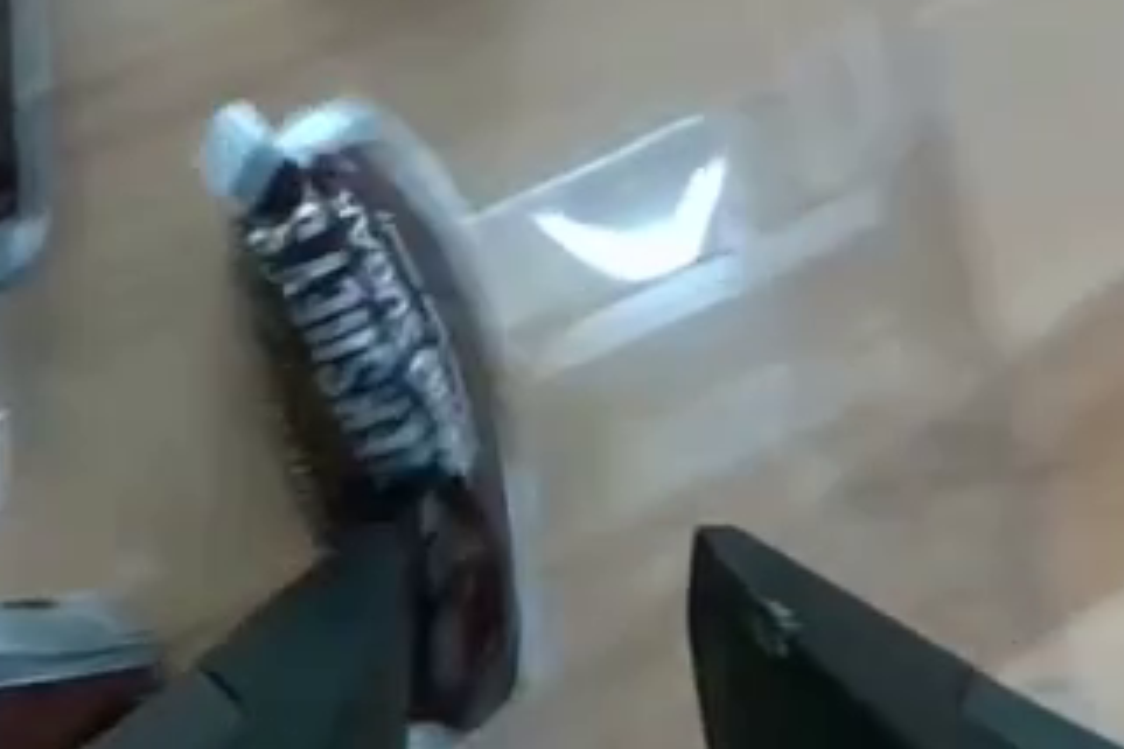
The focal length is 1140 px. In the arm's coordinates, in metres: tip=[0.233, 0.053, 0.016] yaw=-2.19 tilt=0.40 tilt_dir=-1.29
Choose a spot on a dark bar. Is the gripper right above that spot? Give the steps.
Dark bar: at (376, 386)
Where the gripper would land: (540, 570)
Offset right in the image ≈ -0.018 m
Offset up in the image ≈ 0.019 m
Image right, in the arm's axes = (cos(yaw), sin(yaw)) = (cos(-2.19), sin(-2.19)) = (-0.580, -0.814)
Image up, in the arm's axes = (-sin(yaw), cos(yaw)) = (0.814, -0.580)
Move = offset right · image right + offset up · image up = -0.018 · (-0.580, -0.814) + 0.019 · (0.814, -0.580) = (0.026, 0.004) m
Goal = tip + move = (0.233, 0.053) + (0.026, 0.004) = (0.259, 0.057) m
Length of the move = √(0.026² + 0.004²) = 0.026 m
Lined up (within 0.02 m)? 0.026 ≥ 0.02, so no
